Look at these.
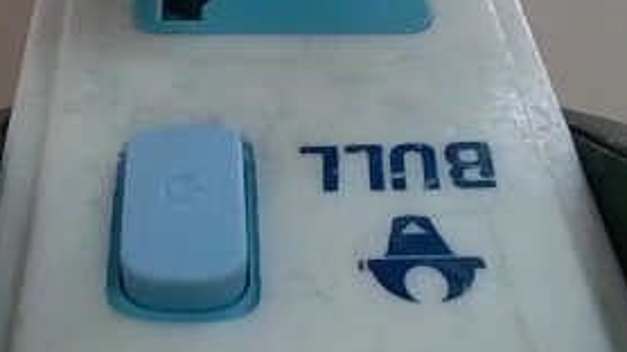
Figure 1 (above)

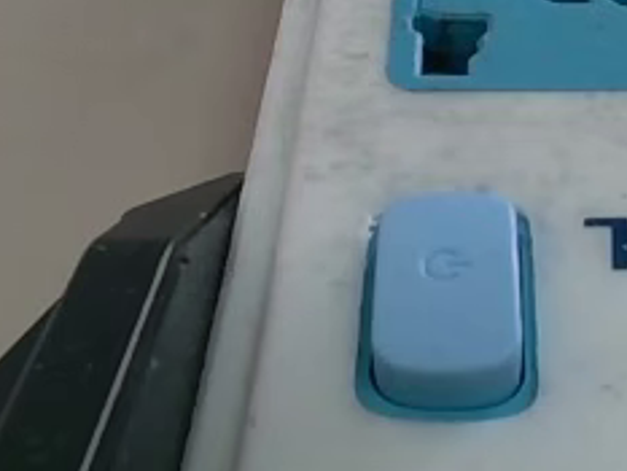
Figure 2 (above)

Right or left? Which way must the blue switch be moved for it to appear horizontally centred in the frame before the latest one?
Right.
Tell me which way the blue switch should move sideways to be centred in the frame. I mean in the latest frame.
Left.
